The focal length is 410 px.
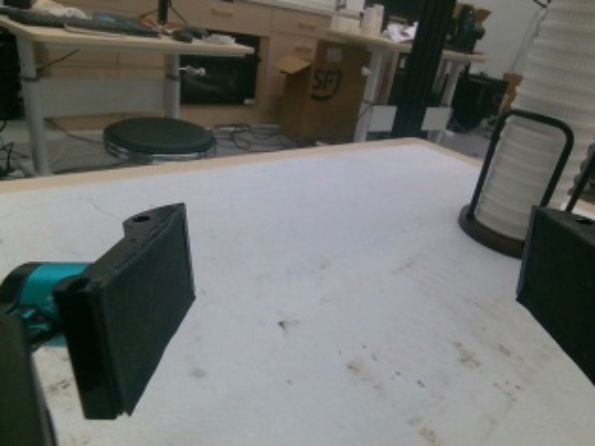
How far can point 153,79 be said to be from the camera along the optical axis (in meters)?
1.89

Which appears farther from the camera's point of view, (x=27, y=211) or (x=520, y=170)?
(x=520, y=170)

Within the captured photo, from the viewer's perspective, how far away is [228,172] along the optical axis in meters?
0.46

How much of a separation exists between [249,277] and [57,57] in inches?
85.35

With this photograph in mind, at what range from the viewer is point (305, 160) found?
0.54 metres

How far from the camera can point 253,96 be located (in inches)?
113.03

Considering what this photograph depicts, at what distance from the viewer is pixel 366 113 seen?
236.2 cm

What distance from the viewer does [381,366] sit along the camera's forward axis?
0.23 m

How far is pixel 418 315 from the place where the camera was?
281mm

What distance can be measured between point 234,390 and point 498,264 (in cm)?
26.9

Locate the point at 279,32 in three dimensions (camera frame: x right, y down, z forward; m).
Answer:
(-0.119, -1.287, 2.763)

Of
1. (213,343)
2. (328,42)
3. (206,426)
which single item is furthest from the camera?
(328,42)

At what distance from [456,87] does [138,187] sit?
10.048 ft

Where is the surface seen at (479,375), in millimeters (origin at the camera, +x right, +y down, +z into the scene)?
(108, 91, 238)

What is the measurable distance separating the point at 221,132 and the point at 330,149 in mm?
2245

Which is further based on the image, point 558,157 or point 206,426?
point 558,157

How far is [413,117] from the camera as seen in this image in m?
1.49
